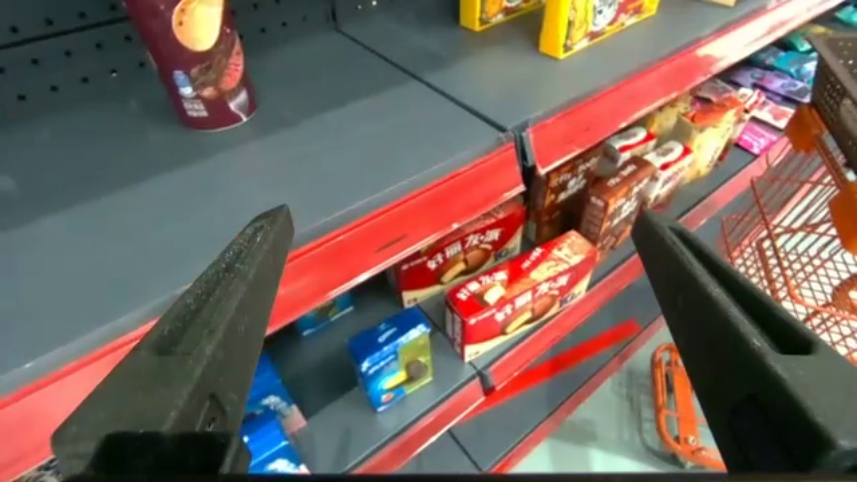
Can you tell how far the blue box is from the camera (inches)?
About 20.9 inches.
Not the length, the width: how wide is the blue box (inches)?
About 3.8 inches.
